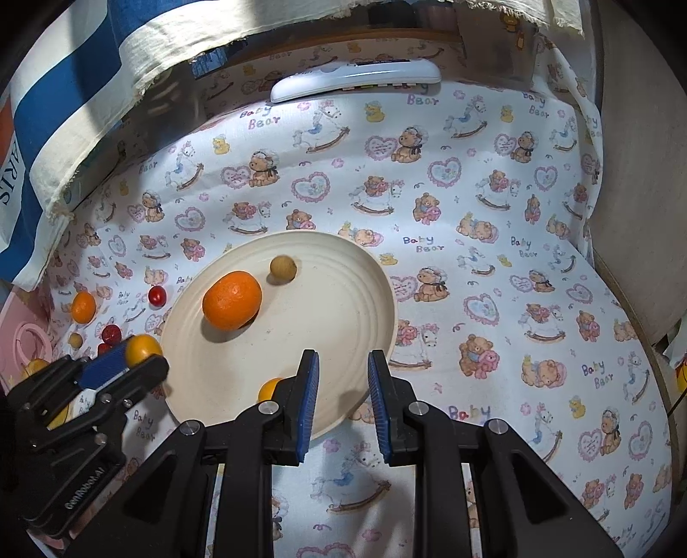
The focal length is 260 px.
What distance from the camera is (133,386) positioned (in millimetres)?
102

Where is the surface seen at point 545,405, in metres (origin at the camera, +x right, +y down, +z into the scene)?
(0.143, 0.082, 0.132)

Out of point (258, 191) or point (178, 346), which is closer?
point (178, 346)

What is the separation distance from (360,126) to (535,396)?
246mm

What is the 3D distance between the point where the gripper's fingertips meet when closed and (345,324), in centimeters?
6.5

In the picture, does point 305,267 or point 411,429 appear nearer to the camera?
point 411,429

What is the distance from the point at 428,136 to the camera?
0.195 metres

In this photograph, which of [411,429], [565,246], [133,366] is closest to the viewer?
[411,429]

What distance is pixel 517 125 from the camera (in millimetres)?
178

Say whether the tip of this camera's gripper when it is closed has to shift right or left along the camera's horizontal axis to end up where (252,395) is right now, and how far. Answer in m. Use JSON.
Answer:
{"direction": "left", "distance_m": 0.066}

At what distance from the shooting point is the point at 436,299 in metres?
0.199

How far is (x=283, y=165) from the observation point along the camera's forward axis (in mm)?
209

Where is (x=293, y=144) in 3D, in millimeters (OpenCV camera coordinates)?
(-42, -121, 194)

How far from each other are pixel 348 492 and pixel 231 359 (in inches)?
5.10

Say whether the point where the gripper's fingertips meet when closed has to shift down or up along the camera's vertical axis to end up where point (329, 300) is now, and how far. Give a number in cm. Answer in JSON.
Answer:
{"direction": "up", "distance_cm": 2.8}

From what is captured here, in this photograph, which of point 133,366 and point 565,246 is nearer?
point 133,366

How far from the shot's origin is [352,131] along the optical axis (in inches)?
7.45

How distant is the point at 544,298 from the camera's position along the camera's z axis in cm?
19.5

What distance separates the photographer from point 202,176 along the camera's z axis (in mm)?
201

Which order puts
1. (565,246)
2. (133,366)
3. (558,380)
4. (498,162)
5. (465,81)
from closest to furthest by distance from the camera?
(133,366)
(558,380)
(465,81)
(498,162)
(565,246)

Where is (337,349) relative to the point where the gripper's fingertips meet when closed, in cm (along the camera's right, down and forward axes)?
(-0.5, 0.5, 5.2)

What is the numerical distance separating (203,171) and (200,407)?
0.652 feet

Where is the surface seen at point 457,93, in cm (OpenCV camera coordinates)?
(9.6, -16.6, 16.2)

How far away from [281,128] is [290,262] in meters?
0.115

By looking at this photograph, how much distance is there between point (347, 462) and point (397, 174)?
0.777 ft

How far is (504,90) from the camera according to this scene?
155 mm

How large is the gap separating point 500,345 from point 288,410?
6.20 inches
